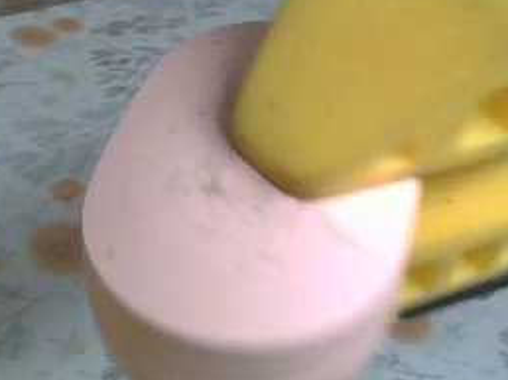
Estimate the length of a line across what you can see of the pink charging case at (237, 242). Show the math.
Real size ≈ 4.5 cm
Endpoints: (120, 121), (359, 369)
Size in pixels = √((359 − 120)² + (369 − 121)²) = 344 px
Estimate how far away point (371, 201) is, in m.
0.097
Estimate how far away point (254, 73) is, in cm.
9.8
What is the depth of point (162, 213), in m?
0.093
